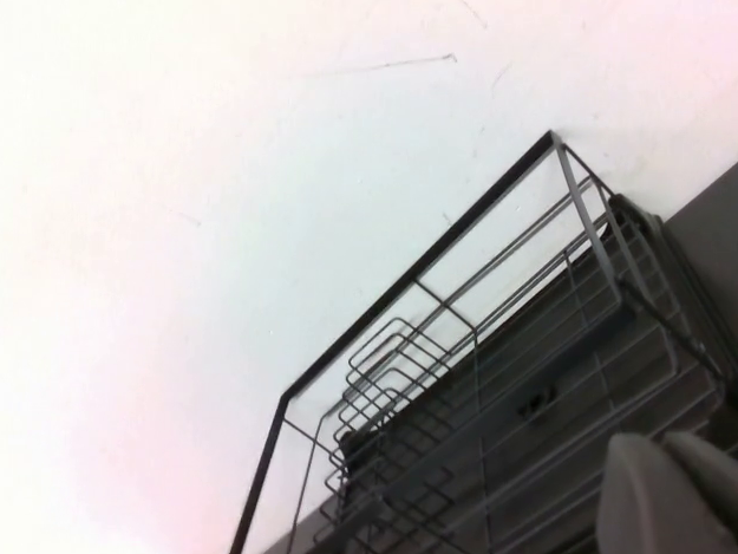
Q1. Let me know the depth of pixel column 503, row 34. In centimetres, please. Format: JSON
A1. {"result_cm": 58.8}

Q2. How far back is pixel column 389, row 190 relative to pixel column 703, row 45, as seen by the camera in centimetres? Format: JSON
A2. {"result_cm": 9.0}

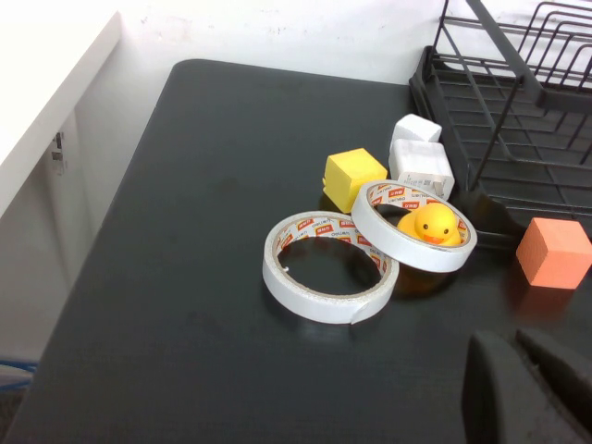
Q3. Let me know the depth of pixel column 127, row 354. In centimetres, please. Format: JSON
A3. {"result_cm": 32.0}

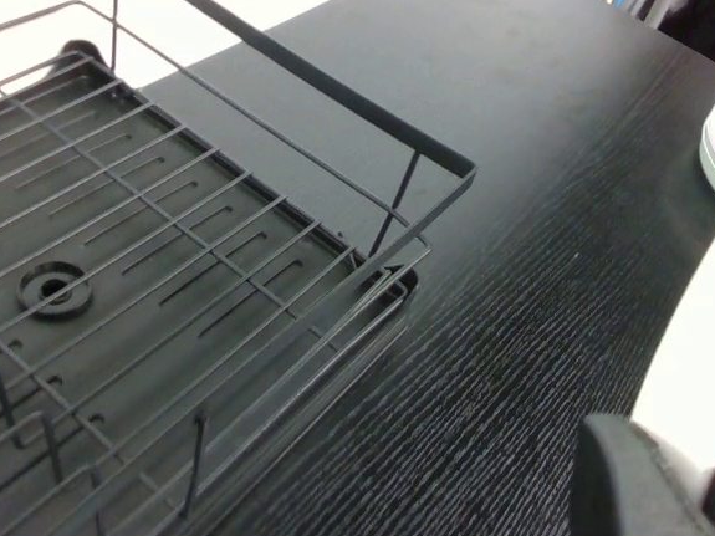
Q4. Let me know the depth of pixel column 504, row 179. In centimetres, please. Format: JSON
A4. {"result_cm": 63.4}

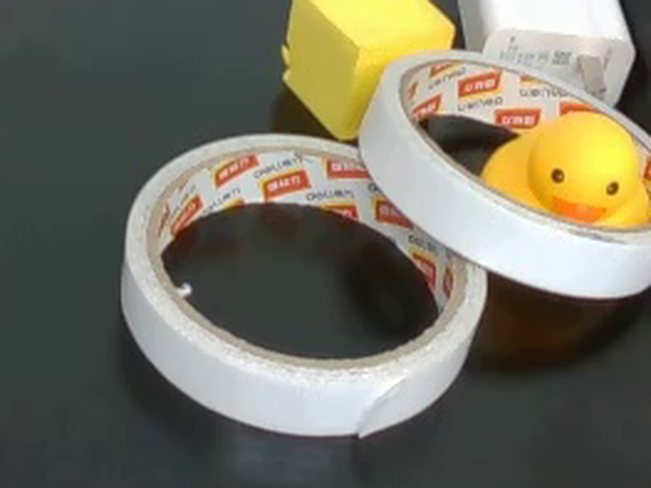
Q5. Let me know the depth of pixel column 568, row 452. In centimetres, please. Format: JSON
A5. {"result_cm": 37.4}

